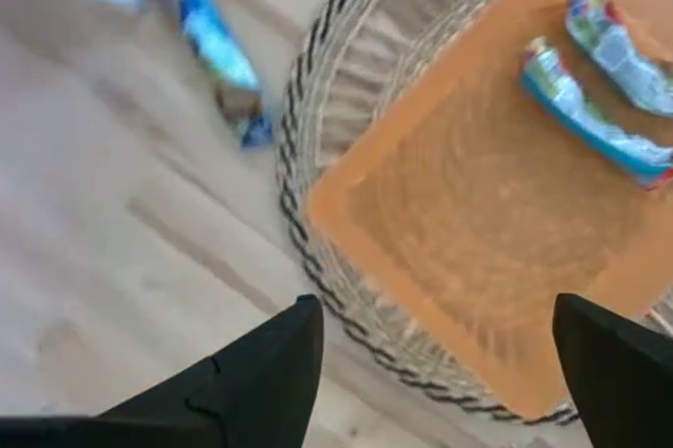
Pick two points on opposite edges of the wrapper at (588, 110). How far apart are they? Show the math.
Physical size ≈ 11.9 cm
Endpoints: (526, 60), (671, 177)
Size in pixels = √((671 − 526)² + (177 − 60)²) = 186 px
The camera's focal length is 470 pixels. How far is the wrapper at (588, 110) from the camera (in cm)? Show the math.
Distance from the camera = focal length × physical size / size in pixels = 470 × 11.9 / 186 = 30.1 cm
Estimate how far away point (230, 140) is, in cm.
32.7
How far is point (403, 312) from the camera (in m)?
0.33
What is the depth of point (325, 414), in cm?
34.0
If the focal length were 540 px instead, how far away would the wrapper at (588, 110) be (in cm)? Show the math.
Distance from the camera = focal length × physical size / size in pixels = 540 × 11.9 / 186 = 34.5 cm
